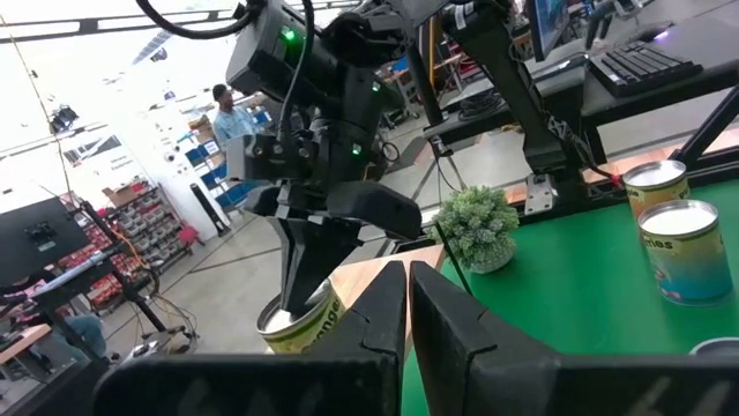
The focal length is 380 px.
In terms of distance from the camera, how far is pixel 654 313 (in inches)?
16.72

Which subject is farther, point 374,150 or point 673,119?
point 673,119

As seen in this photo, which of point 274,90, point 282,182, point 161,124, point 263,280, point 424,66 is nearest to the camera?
point 274,90

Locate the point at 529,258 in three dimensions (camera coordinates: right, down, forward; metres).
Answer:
(0.260, 0.078, 0.620)

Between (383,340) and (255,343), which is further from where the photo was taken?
(255,343)

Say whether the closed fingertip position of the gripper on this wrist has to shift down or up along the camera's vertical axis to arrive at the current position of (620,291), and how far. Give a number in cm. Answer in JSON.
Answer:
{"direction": "down", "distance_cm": 8.3}

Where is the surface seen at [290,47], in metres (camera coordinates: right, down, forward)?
(-0.062, -0.122, 0.279)

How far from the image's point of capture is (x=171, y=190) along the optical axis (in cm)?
544.6

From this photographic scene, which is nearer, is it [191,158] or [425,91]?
[425,91]

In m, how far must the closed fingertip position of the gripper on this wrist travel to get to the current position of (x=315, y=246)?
0.192

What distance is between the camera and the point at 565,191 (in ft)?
2.220

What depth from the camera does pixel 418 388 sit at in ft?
1.597

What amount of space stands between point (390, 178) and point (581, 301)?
13.765 ft

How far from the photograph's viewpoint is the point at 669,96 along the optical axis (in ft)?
2.857

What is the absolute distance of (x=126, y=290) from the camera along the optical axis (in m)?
3.001

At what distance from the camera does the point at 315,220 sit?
0.963 feet

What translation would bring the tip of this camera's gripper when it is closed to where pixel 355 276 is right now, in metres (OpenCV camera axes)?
(-0.035, 0.073, 0.418)

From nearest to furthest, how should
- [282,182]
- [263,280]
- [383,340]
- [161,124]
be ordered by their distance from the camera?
[383,340], [282,182], [263,280], [161,124]

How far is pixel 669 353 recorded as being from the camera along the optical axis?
0.376 meters

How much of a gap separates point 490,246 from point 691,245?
247 millimetres

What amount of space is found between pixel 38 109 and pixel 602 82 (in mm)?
5477

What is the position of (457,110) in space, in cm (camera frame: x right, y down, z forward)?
(26.6, -31.6, 116.9)

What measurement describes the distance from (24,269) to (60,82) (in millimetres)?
3040

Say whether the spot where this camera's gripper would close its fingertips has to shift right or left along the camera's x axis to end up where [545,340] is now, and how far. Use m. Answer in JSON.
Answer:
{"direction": "right", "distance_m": 0.204}

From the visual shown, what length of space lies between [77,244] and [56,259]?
0.708ft

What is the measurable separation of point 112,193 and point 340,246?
19.310 feet

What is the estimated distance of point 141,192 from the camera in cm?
524.7
